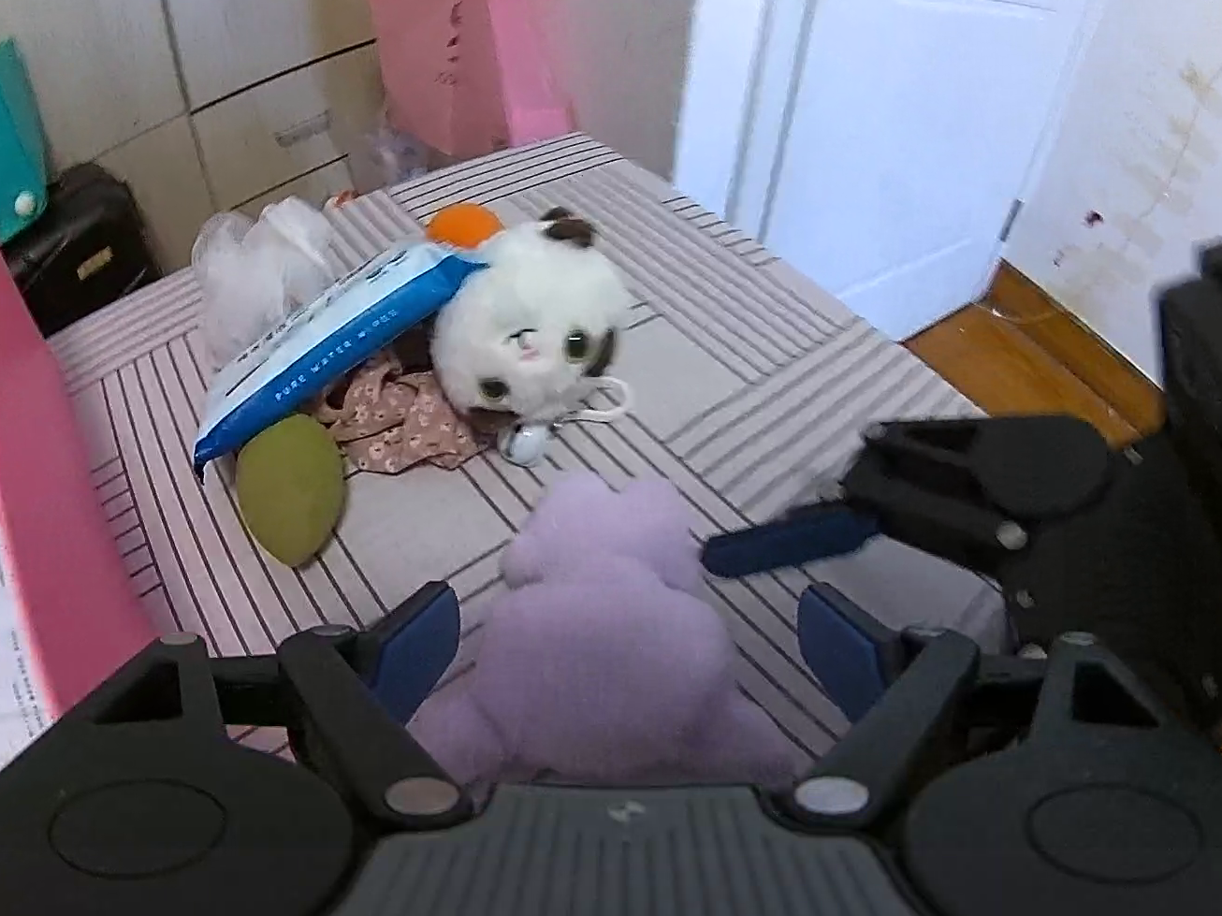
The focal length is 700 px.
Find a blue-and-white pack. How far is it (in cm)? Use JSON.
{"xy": [376, 302], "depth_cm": 22.2}
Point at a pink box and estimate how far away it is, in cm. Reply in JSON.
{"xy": [69, 560], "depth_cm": 14.5}
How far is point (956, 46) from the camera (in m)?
0.755
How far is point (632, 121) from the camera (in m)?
0.668
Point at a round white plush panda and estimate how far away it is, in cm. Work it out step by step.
Location: (521, 341)
Edge pixels: (480, 409), (592, 228)
Size in the image = sqrt((592 - 480)^2 + (409 - 228)^2) = 213 px
True size ≈ 7.5 cm
Distance = focal length * true size / size in the image = 700 * 7.5 / 213 = 24.6 cm
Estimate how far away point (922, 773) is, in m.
0.066
